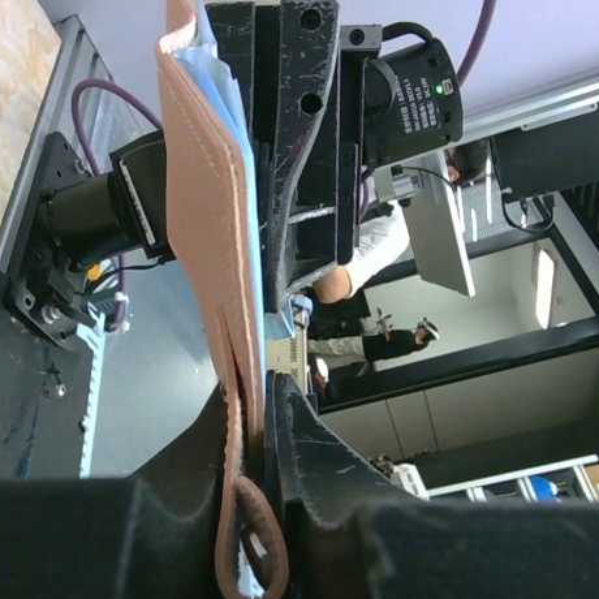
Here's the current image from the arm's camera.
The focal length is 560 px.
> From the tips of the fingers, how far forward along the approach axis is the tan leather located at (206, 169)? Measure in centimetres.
1.2 centimetres
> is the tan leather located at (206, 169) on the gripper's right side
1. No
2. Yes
1.
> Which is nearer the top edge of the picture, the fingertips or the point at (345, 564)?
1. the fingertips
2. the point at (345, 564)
1.
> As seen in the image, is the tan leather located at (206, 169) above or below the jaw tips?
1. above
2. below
1.
